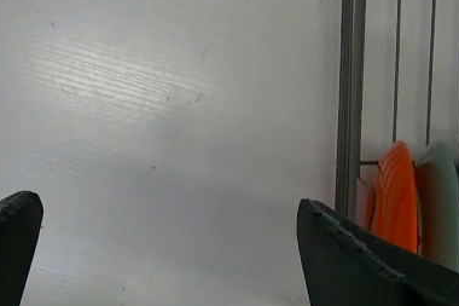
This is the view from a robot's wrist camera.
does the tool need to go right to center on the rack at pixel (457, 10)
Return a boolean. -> true
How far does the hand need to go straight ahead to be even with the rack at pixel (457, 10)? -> 10.9 inches in the pointing direction.
